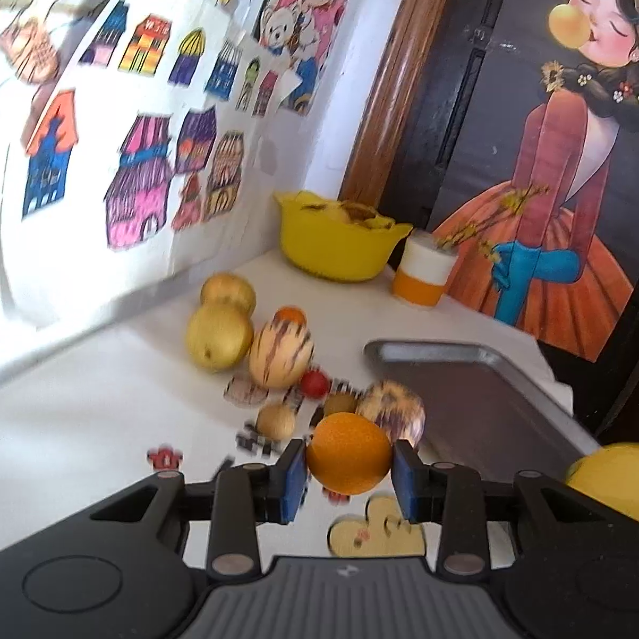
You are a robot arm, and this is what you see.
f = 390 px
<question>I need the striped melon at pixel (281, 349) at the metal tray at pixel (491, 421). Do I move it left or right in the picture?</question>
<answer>right</answer>
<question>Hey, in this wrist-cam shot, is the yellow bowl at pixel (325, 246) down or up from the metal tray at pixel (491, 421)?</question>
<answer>up</answer>
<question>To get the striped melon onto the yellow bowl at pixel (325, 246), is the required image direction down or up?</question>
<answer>up</answer>
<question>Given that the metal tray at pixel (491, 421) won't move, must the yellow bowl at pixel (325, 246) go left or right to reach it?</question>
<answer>right</answer>
